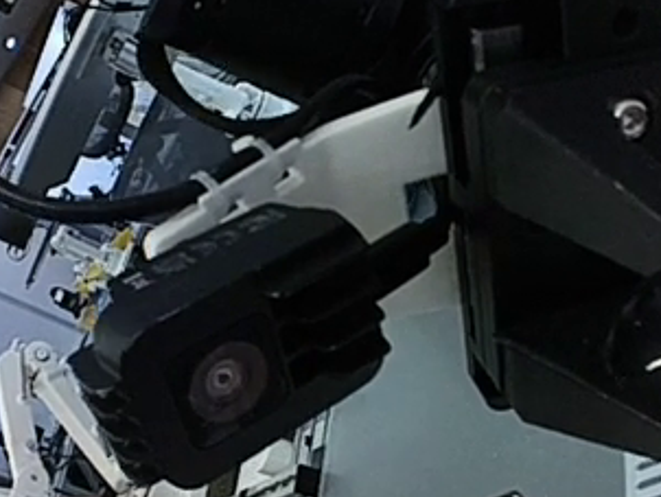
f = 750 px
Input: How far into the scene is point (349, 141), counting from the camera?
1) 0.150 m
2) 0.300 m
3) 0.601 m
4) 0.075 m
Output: 1)
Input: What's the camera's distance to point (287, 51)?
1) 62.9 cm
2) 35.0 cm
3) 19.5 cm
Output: 3)
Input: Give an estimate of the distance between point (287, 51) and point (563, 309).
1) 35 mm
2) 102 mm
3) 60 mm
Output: 2)
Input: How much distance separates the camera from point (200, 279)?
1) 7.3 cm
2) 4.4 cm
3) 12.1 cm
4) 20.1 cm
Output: 3)
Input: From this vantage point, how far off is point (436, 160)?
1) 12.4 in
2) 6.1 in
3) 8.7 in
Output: 2)
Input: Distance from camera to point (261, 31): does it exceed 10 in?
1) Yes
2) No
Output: 2)
